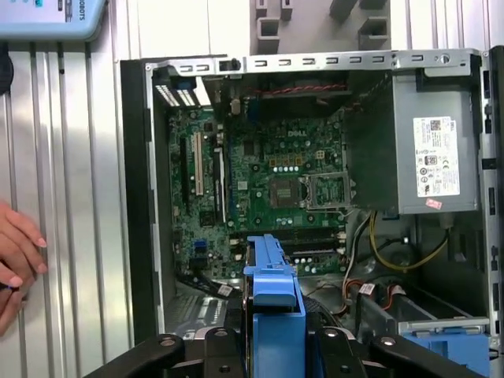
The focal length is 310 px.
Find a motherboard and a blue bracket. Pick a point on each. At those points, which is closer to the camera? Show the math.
Motherboard: pixel (249, 177), depth: about 44.2 cm
Blue bracket: pixel (279, 331), depth: about 12.6 cm
Comparison: 12.6 < 44.2
Closer: blue bracket
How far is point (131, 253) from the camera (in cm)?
28.3
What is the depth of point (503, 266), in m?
0.30
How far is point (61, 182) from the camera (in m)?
0.46
